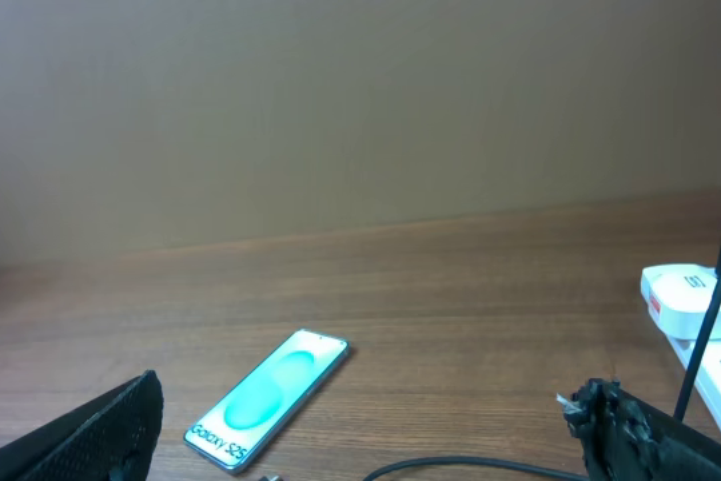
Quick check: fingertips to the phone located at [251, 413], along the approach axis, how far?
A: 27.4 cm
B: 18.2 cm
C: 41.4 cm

B

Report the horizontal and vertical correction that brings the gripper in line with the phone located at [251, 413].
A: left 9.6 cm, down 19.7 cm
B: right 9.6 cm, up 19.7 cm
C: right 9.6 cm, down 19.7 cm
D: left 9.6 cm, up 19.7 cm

A

